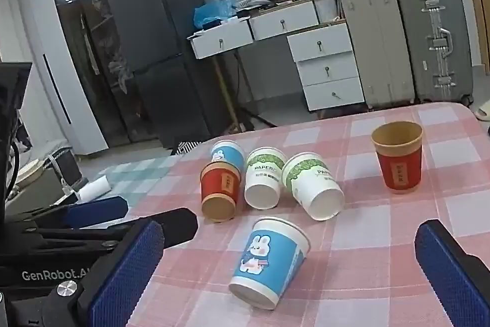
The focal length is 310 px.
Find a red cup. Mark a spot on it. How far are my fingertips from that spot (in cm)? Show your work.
Where the fingertips would meet: pixel (291, 223), depth ≈ 12.9 cm
Red cup: pixel (401, 168), depth ≈ 38.9 cm
Forward = object depth - fingertip depth = 38.9 - 12.9 = 26.0 cm
Right of the fingertips ≈ 14.9 cm
Down from the fingertips ≈ 0.3 cm
Total distance = √(forward² + right² + down²) = √(26.0² + 14.9² + 0.3²) = 30.0 cm
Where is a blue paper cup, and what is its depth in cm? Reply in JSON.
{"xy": [276, 249], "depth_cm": 30.7}
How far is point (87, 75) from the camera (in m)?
2.365
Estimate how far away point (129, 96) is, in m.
2.362
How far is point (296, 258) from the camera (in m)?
0.319
